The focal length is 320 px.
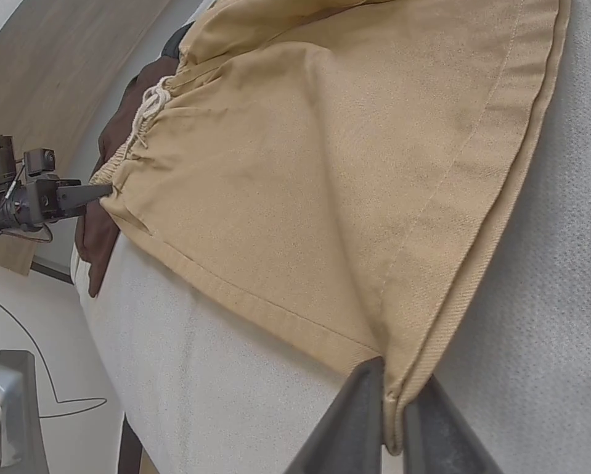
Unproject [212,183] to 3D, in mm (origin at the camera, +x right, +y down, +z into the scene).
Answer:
(-64, -39, 245)

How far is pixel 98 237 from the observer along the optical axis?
52.3cm

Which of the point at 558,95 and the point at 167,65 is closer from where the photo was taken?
the point at 558,95

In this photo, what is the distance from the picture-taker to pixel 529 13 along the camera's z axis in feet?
0.309

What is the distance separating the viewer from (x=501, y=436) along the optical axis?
0.255 ft

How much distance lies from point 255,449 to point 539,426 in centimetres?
13.6

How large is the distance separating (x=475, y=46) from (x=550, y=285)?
0.369 feet

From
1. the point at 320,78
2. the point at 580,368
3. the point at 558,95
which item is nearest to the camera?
the point at 580,368

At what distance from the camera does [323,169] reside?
0.549 ft

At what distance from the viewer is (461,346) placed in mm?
96

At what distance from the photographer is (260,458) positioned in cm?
15.2

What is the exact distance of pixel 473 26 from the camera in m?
0.118

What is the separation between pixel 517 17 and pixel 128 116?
60.0 cm

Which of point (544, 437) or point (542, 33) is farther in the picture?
point (542, 33)

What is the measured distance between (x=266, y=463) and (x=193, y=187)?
198mm

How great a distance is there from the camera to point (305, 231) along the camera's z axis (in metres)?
0.165

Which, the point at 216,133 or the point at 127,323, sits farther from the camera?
the point at 127,323

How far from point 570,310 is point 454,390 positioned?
47 millimetres

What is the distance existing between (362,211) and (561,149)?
8.1cm

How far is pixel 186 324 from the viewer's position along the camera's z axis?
245 mm

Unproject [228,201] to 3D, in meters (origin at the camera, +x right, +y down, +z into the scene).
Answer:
(-0.046, -0.023, 0.222)

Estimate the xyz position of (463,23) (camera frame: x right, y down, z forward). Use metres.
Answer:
(0.080, -0.109, 0.123)

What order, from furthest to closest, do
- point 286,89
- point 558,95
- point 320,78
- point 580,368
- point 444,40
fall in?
point 286,89 > point 320,78 > point 444,40 > point 558,95 > point 580,368
